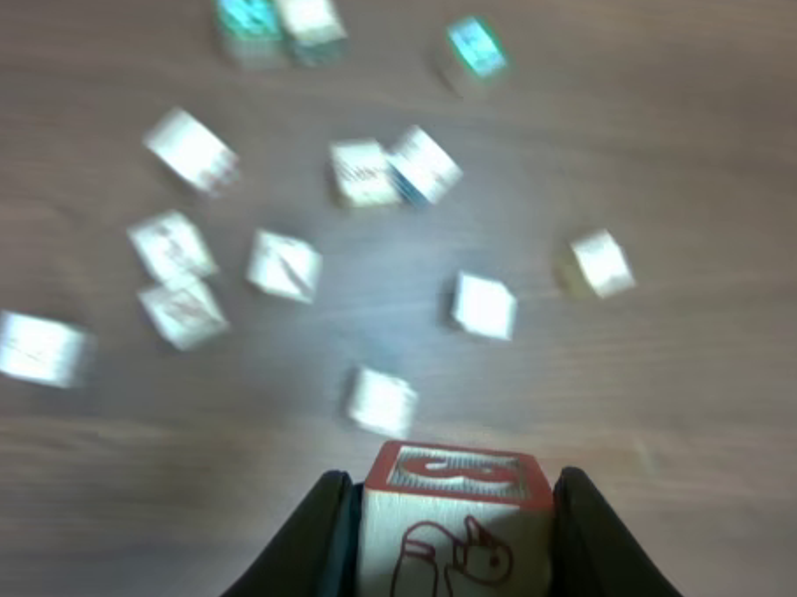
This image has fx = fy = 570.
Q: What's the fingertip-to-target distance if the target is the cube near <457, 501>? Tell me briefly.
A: About 1.5 centimeters from the cube near <457, 501>.
